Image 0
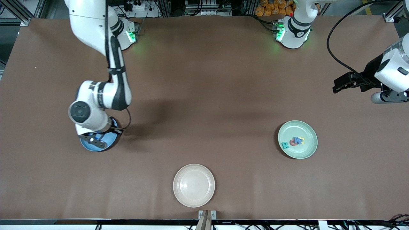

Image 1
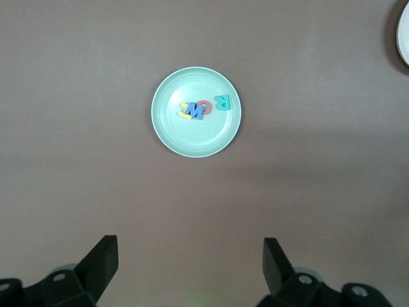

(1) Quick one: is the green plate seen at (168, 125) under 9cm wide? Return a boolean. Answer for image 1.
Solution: False
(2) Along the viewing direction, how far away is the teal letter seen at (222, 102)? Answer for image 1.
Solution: 56.0cm
